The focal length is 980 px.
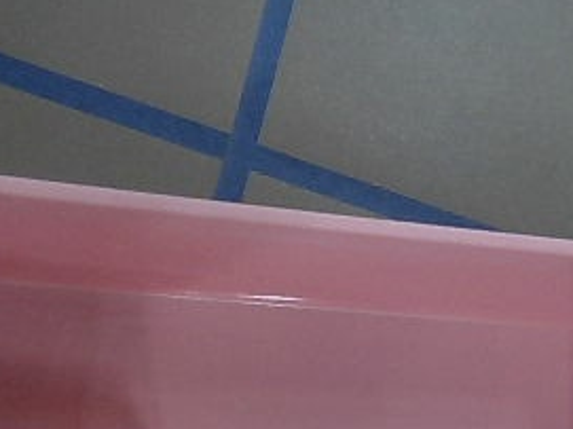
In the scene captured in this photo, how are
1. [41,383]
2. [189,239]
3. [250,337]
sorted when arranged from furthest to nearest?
1. [250,337]
2. [41,383]
3. [189,239]

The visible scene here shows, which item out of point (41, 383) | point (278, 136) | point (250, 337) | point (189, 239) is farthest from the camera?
point (278, 136)

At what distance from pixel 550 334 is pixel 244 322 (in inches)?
4.81

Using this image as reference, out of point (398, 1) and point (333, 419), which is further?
point (398, 1)

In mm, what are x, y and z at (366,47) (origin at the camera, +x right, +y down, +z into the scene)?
(31, -63, 381)

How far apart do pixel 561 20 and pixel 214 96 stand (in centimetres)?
15.0

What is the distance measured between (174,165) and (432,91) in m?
0.106

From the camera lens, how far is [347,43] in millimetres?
379

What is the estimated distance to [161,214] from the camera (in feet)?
0.794

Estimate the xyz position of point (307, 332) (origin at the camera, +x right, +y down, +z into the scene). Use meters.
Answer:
(0.007, 0.042, 0.347)

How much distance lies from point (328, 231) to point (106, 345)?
111 millimetres

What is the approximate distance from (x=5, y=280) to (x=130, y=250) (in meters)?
0.063

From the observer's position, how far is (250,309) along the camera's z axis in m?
0.343

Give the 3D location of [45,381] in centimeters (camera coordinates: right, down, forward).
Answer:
(-7.8, 5.4, 32.1)

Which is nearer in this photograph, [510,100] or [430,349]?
[430,349]

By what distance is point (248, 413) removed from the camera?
0.336m

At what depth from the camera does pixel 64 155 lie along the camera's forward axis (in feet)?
1.123

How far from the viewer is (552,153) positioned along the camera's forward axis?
394 mm

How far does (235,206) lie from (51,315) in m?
0.109

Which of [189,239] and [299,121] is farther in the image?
[299,121]

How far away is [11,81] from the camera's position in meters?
0.343

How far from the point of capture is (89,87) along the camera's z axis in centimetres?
35.0

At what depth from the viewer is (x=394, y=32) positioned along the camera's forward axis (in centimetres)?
38.5
